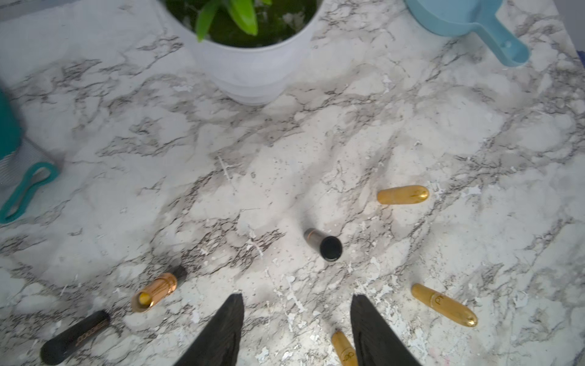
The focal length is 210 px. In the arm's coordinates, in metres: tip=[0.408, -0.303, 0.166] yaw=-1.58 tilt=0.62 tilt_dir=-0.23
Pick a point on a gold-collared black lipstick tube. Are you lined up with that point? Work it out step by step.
Gold-collared black lipstick tube: pixel (68, 342)
Where the gripper would land if lowered straight down: (275, 250)
Gap right in the image: about -0.173 m
Gap up in the image: about -0.059 m
Image right, in the arm's axes = (cos(yaw), sin(yaw)) = (cos(-1.58), sin(-1.58)) = (-0.009, -1.000)
Image up, in the arm's axes = (-sin(yaw), cos(yaw)) = (1.000, -0.009)
Move = gap right * image right + gap up * image up = -0.173 * (-0.009, -1.000) + (-0.059) * (1.000, -0.009) = (-0.057, 0.174) m
Goal = tip + move = (0.408, -0.303) + (-0.057, 0.174) = (0.351, -0.129) m
Length of the move = sqrt((-0.057)^2 + 0.174^2) = 0.183 m
Lined up (within 0.02 m)? 0.183 >= 0.02, so no
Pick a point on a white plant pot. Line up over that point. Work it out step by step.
White plant pot: pixel (250, 73)
Where the gripper would land if lowered straight down: (275, 250)
Gap right in the image: about -0.026 m
Gap up in the image: about 0.142 m
Image right, in the arm's axes = (cos(yaw), sin(yaw)) = (cos(-1.58), sin(-1.58)) = (-0.009, -1.000)
Image up, in the arm's axes = (-sin(yaw), cos(yaw)) = (1.000, -0.009)
Move = gap right * image right + gap up * image up = -0.026 * (-0.009, -1.000) + 0.142 * (1.000, -0.009) = (0.142, 0.025) m
Goal = tip + move = (0.408, -0.303) + (0.142, 0.025) = (0.550, -0.278) m
Length of the move = sqrt(0.142^2 + 0.025^2) = 0.144 m
Lined up already (within 0.02 m)? 0.144 >= 0.02, so no
